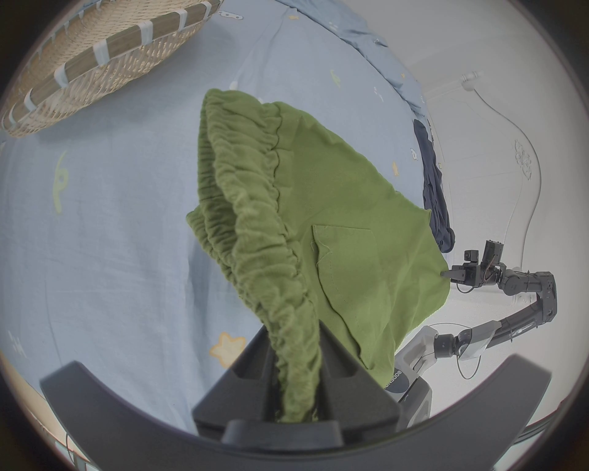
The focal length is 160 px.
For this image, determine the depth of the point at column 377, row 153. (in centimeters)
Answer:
26.7 centimeters
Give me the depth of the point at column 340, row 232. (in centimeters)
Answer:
17.2 centimeters
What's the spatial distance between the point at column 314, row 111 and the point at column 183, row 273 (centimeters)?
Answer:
24.3 centimeters
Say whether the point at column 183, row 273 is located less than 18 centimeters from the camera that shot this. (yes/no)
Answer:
Yes
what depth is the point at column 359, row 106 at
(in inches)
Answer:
9.9 inches
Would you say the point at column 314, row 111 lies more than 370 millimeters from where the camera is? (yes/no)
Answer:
No
